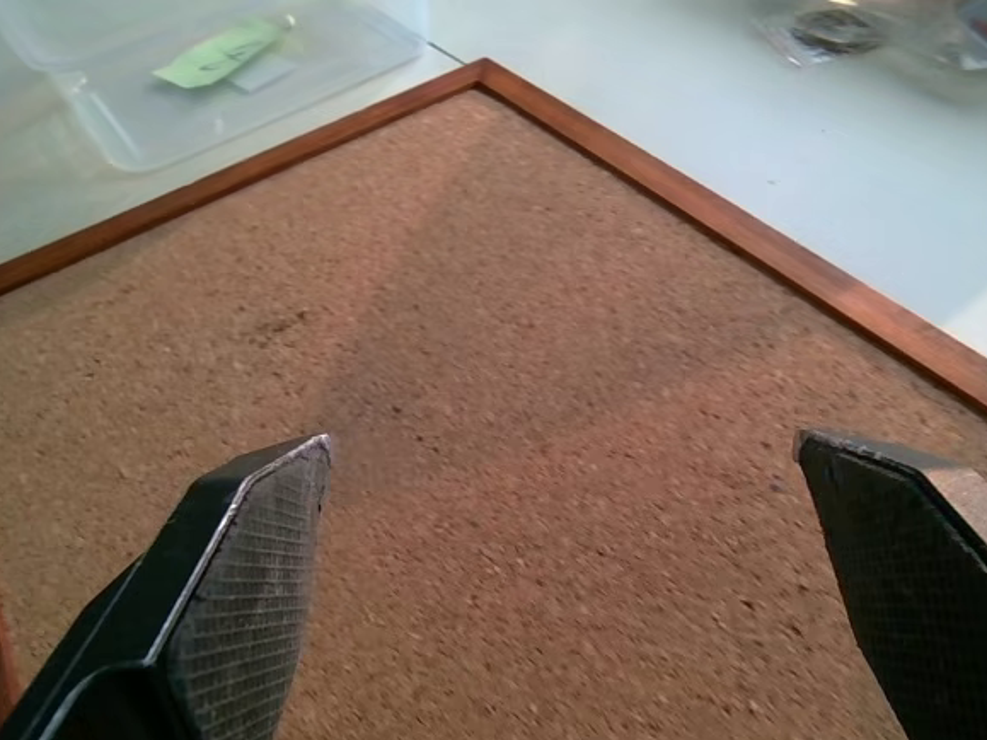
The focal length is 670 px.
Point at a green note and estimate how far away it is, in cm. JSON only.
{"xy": [220, 55], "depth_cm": 41.2}
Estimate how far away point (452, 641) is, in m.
0.17
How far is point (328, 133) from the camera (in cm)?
32.5
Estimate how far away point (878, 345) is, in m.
0.22
